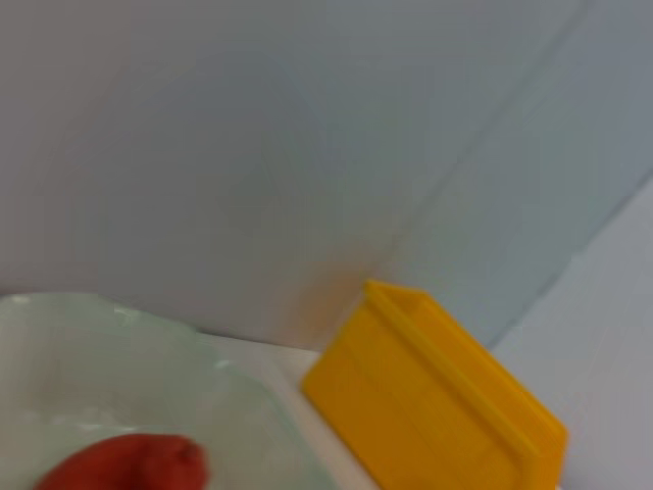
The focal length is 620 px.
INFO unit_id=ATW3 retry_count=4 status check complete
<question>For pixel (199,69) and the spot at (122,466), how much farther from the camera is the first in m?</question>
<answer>0.103 meters</answer>
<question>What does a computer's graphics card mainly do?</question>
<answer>A graphics card mainly renders images and video for display on a screen.</answer>
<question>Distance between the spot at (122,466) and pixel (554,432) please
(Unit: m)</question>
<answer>0.419 meters</answer>
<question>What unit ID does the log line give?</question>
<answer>The unit ID in the log line is ATW3.</answer>
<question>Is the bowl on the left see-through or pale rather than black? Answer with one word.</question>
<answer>Yes</answer>
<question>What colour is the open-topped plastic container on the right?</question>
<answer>The plastic container is yellow.</answer>
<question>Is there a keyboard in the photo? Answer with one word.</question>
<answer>No</answer>
